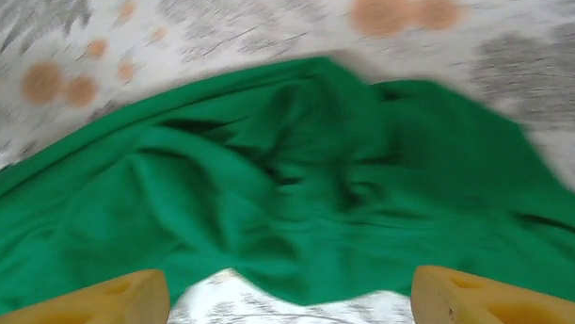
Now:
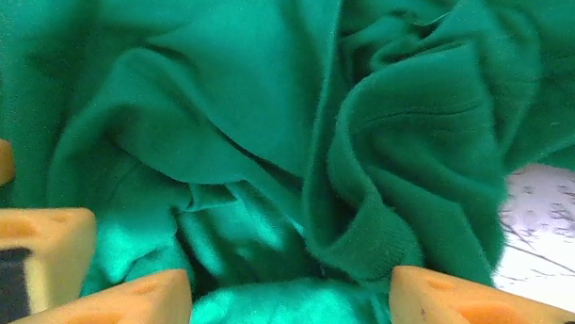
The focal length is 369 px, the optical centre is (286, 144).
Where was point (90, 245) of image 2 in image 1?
moved
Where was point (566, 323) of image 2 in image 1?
on the gripper
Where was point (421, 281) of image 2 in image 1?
on the gripper
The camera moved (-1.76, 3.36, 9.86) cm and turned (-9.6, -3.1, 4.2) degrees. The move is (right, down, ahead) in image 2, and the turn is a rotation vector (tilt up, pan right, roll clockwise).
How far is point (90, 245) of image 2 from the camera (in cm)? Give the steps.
Same point in image 1: it moved, so can't triangulate
Depth by eye ≈ 11.2 cm
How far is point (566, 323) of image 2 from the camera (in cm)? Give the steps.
Same point in image 1: it moves with the camera, so can't triangulate
Depth by eye ≈ 6.3 cm
